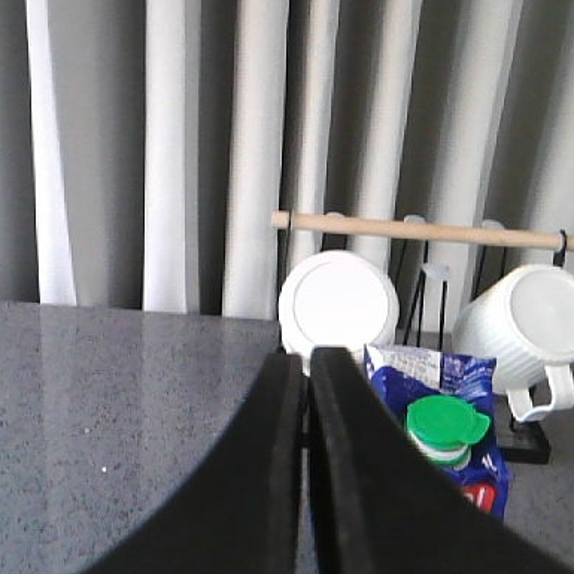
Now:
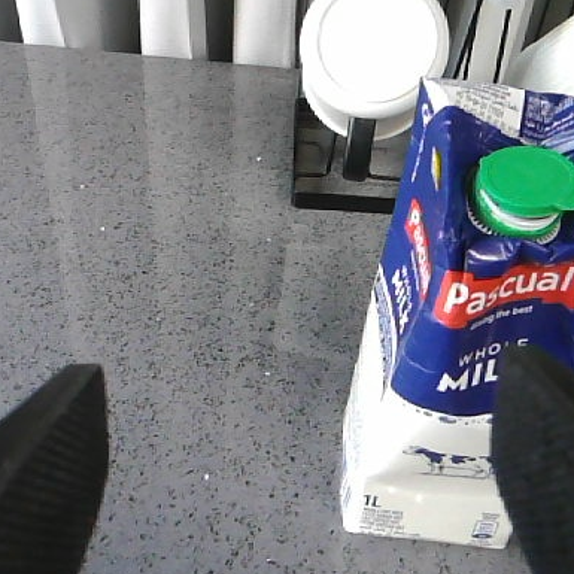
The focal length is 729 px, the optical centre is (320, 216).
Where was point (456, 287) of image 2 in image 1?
hidden
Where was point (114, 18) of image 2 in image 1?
[121, 280]
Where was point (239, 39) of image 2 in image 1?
[228, 296]
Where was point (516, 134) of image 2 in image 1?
[436, 386]
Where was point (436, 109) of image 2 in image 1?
[376, 368]
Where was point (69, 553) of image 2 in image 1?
on the gripper
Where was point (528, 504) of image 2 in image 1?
on the gripper
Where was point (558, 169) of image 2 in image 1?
[463, 412]
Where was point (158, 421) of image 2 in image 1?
out of view
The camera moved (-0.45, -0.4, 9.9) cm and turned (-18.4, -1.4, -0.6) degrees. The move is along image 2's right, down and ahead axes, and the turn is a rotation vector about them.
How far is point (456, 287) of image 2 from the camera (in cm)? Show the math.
Same point in image 1: hidden, so can't triangulate
Depth ≈ 22.5 cm
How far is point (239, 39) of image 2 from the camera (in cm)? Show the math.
Same point in image 1: (228, 296)
Lens distortion: small
With the camera's turn undone = (228, 296) rotated by (18.4, 1.4, 0.6) degrees = (245, 58)
Parallax in y = 58 - 39 = 19 px
Pixels from centre = 58 - 216 = -158 px
Depth = (focal length × move down - pixels from centre × move ahead) / parallax = (729 × (-0.4) - (-158) × 9.9) / 19 = (-291.6 - (-1564.2)) / 19 = 1272.6 / 19 = 67.0 cm
